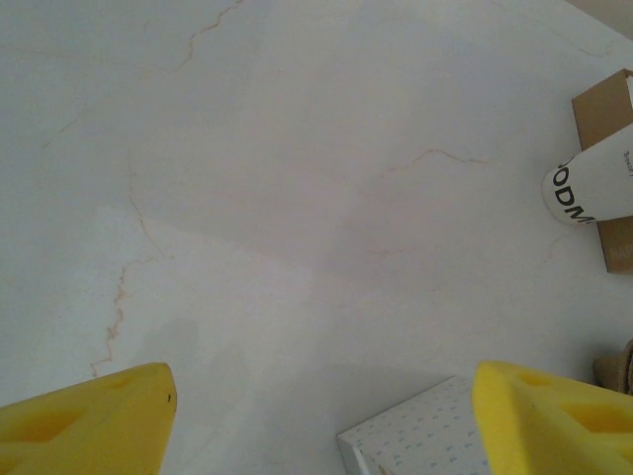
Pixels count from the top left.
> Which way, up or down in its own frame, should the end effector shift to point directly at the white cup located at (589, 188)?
down
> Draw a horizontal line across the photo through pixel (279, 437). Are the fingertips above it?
yes
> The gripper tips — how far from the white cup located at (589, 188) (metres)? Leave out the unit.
0.359
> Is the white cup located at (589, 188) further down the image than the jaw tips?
no
